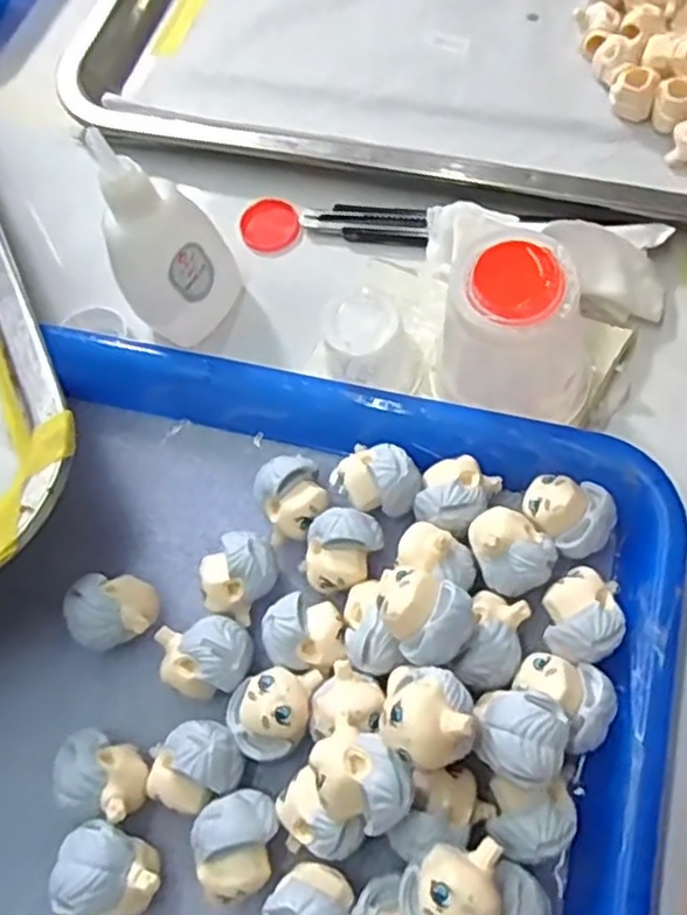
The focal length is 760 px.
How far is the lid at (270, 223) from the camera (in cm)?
33.3
